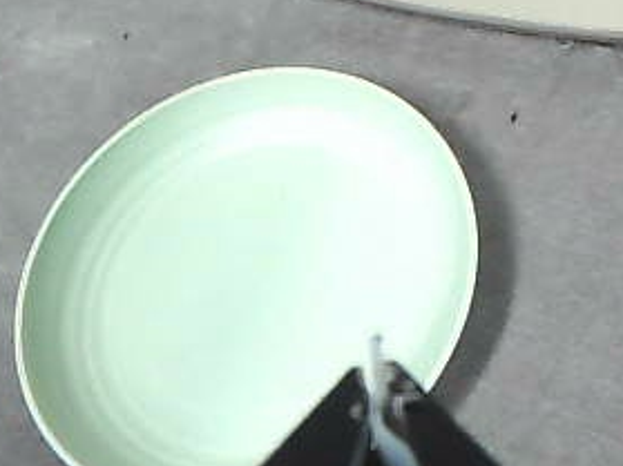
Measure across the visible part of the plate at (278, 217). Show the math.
Real size ≈ 19.8 cm
Edges: (25, 394), (453, 157)
Size in pixels = √((453 − 25)² + (394 − 157)²) = 489 px
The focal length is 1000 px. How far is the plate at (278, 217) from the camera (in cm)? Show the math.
Depth = focal length × real size / size in pixels = 1000 × 19.8 / 489 = 40.5 cm
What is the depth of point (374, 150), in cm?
43.8
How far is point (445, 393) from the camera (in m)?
0.389
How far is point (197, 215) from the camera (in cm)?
45.1
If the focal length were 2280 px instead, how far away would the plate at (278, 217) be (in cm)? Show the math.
Depth = focal length × real size / size in pixels = 2280 × 19.8 / 489 = 92.3 cm
